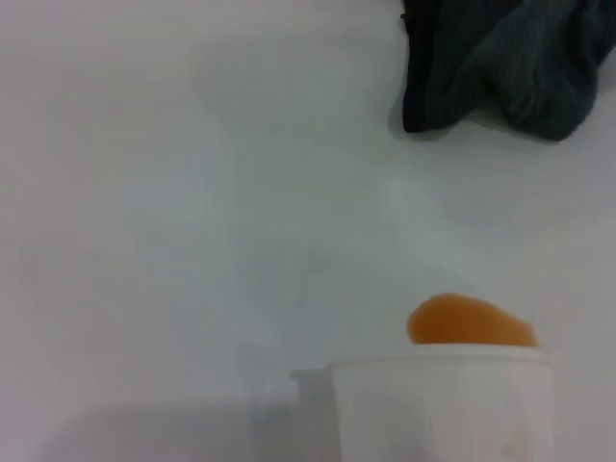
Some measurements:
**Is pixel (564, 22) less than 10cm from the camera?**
No

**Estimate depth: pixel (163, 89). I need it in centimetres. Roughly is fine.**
Depth: 28cm.

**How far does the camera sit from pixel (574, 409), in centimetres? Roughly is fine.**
The camera is 22cm from pixel (574, 409).

